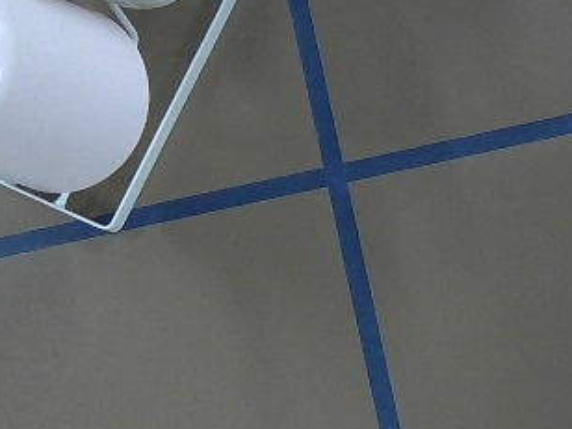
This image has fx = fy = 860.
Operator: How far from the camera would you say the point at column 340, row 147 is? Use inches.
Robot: roughly 16.9 inches
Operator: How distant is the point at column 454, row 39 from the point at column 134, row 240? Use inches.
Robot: roughly 7.4 inches
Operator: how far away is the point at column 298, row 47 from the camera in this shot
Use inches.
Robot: roughly 17.2 inches
